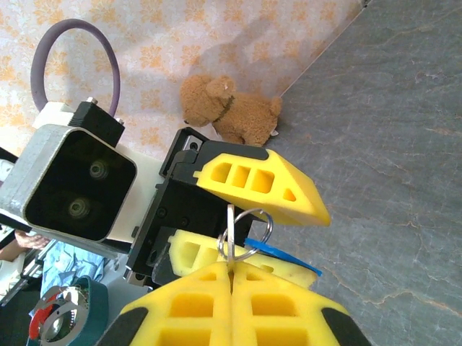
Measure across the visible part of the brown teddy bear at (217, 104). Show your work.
True size ≈ 22.9 cm
Endpoints: (180, 89), (274, 127)
Apparent size = √((274 − 180)² + (127 − 89)²) = 101 px
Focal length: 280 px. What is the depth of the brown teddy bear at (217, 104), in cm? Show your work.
Distance = focal length × true size / apparent size = 280 × 22.9 / 101 = 63.5 cm
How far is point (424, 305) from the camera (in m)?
0.34
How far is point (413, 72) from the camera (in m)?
0.53
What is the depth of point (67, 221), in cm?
12.4
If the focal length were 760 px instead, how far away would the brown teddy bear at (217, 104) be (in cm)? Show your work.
Distance = focal length × true size / apparent size = 760 × 22.9 / 101 = 172.3 cm
